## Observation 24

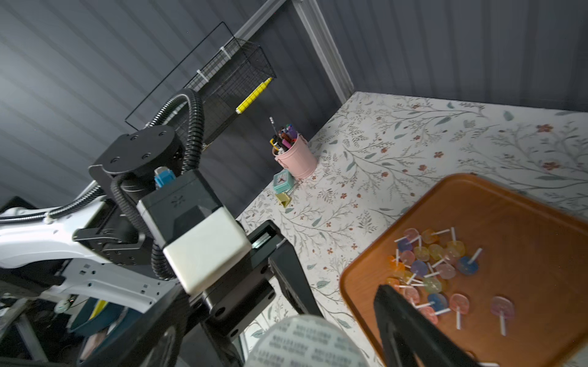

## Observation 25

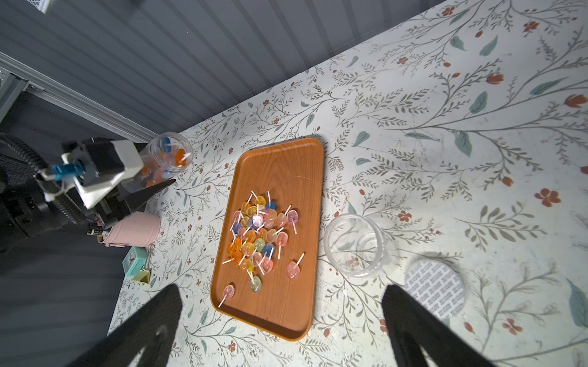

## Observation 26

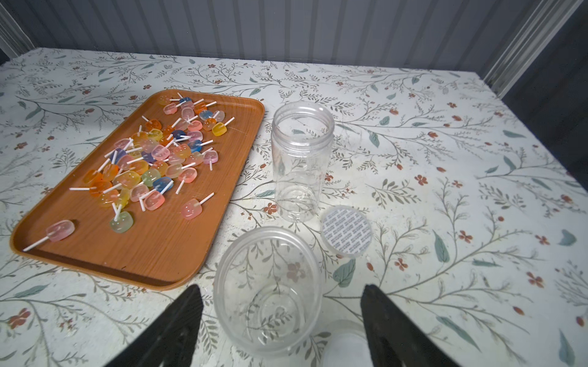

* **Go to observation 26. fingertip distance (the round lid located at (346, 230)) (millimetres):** 146
